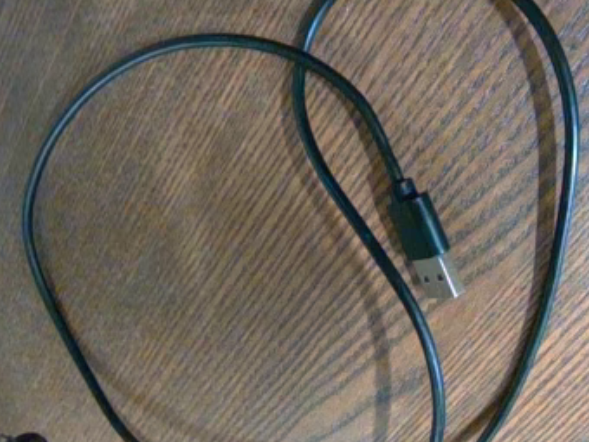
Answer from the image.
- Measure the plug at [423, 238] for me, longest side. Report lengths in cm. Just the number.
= 3.6
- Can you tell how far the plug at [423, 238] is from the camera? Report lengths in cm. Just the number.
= 15.6
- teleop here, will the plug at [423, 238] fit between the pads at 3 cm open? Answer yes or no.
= yes
